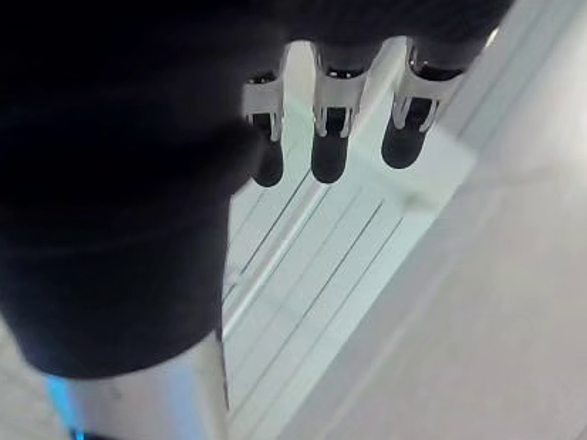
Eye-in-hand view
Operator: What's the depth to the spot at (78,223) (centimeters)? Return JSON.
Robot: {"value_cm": 4.9}
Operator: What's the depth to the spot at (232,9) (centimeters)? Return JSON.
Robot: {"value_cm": 4.9}
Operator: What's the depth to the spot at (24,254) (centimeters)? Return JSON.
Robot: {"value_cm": 4.9}
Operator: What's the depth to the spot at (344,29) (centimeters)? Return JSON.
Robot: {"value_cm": 6.6}
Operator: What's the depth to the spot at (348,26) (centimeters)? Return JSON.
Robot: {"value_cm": 6.6}
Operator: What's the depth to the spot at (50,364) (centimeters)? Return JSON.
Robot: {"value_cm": 5.9}
